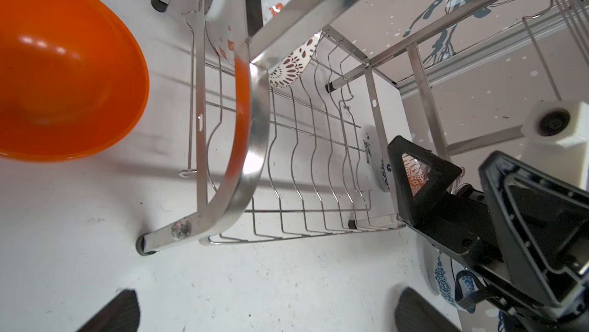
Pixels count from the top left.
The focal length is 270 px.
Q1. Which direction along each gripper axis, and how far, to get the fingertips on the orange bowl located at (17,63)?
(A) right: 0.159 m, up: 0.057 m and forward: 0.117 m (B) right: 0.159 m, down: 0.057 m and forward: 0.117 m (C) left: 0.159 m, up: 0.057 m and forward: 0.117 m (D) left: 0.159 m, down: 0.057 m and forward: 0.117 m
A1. (C)

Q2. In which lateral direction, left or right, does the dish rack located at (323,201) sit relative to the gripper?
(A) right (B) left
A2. (A)

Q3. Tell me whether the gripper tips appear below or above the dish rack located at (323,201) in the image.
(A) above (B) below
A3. (B)

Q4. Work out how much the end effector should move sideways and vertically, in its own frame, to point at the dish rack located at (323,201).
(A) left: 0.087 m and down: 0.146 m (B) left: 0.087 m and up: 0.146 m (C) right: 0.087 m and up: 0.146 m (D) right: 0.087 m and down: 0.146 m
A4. (D)

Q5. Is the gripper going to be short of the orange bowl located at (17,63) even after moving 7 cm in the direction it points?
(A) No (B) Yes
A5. (B)

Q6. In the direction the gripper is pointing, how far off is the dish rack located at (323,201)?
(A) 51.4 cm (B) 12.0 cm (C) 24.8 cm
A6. (C)

